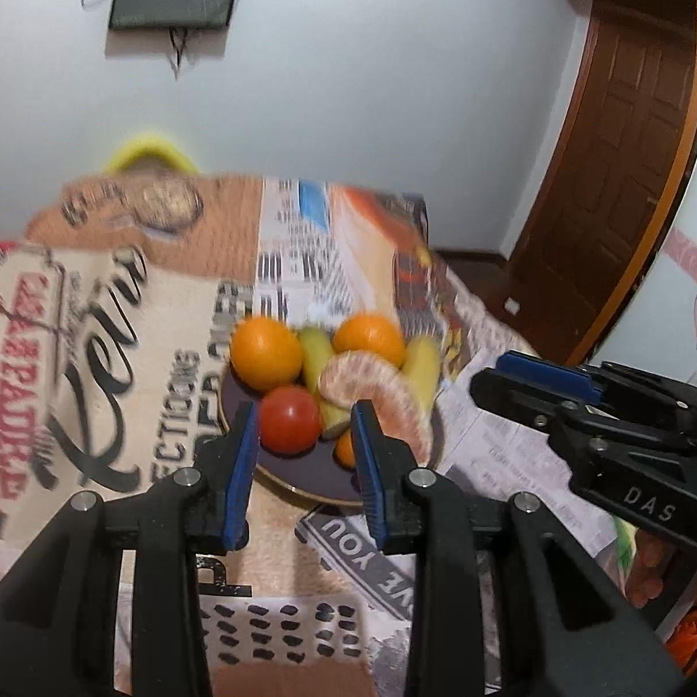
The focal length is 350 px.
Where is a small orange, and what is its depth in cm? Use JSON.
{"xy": [366, 331], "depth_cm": 29.8}
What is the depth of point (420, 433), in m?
0.237
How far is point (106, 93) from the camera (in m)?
0.848
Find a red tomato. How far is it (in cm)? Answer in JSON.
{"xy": [290, 416], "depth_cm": 23.0}
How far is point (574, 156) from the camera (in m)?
1.427
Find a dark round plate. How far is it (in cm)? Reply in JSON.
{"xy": [312, 473], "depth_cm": 23.6}
